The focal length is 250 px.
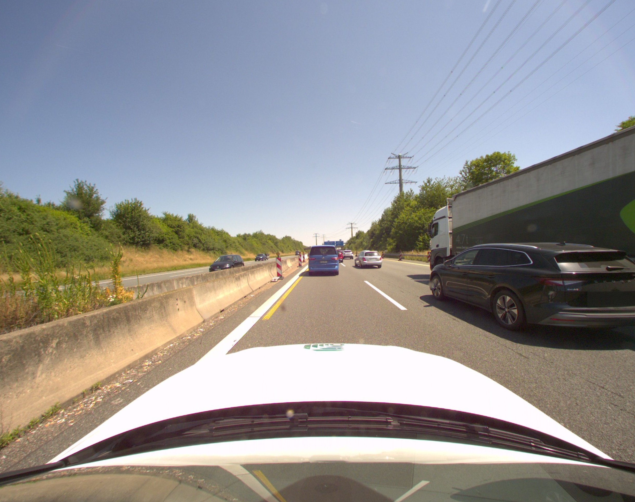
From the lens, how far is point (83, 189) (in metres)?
31.5

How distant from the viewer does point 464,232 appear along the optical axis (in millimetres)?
10876

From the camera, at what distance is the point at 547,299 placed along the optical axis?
390 centimetres

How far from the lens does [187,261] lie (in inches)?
1805

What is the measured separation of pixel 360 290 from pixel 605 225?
6428 millimetres

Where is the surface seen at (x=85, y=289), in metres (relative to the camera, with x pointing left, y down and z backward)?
(3.04, 0.50, -3.33)

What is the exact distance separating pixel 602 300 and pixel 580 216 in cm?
355

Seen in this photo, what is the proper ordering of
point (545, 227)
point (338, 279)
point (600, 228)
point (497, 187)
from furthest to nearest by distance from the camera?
1. point (338, 279)
2. point (497, 187)
3. point (545, 227)
4. point (600, 228)

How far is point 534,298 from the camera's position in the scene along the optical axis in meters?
4.08

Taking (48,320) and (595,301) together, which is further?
(595,301)

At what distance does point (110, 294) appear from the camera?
4.02 metres

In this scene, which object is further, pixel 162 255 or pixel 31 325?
pixel 162 255

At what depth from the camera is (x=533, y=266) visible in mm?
4256

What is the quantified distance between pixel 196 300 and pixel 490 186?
33.9 ft

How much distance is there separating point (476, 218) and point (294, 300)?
8.00 meters

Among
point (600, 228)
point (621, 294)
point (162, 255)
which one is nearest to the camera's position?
point (621, 294)

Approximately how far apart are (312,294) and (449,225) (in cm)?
798

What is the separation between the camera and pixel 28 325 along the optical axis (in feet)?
9.57

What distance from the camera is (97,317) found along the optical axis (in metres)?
3.12

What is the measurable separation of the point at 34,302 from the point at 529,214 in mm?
10903

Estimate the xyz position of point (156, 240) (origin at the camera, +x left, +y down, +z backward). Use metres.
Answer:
(27.70, -1.77, -43.41)

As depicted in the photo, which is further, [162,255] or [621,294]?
[162,255]

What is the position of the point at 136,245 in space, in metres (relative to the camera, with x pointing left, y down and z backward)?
(26.75, -0.88, -37.40)
